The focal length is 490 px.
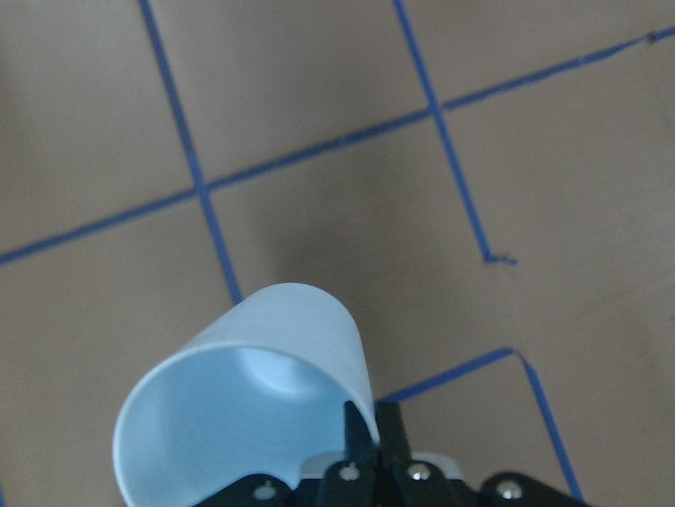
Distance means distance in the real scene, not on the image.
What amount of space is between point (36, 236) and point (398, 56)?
0.374 metres

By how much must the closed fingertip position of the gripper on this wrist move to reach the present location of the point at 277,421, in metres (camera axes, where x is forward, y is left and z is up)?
(0.038, 0.038, -0.010)

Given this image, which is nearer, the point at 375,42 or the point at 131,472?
the point at 131,472

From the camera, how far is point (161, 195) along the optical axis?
44.2 centimetres

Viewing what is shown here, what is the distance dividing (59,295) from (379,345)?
0.287 meters

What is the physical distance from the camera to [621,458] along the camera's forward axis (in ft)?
1.526

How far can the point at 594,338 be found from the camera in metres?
0.477

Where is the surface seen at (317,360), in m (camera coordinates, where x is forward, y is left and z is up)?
(0.145, 0.007, -0.031)

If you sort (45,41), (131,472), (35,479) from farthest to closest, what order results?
(45,41)
(35,479)
(131,472)

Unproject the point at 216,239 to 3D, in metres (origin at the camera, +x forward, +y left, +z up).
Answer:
(0.445, 0.112, 0.015)

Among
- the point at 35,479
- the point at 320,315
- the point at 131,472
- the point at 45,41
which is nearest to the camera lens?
the point at 131,472

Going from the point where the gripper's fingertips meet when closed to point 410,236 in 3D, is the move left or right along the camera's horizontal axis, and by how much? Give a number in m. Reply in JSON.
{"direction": "right", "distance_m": 0.055}

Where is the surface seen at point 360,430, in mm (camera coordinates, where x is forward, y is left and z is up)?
(138, -6, -49)

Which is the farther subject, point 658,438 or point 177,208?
point 658,438

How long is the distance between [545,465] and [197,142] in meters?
0.441

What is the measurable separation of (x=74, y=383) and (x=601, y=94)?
22.67 inches

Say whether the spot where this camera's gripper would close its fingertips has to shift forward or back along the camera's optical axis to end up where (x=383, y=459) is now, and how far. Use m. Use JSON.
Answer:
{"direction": "back", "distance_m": 0.034}

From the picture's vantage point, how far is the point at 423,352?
0.457 metres

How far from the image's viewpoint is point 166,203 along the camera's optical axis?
44.2cm

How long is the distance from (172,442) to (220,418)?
0.023m

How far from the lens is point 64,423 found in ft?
1.364

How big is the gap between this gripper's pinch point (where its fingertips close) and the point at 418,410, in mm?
308

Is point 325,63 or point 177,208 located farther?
point 325,63

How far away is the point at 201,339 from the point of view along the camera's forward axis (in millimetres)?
158

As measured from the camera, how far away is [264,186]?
1.489 ft

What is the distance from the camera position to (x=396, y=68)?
479mm

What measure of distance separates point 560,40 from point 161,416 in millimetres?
519
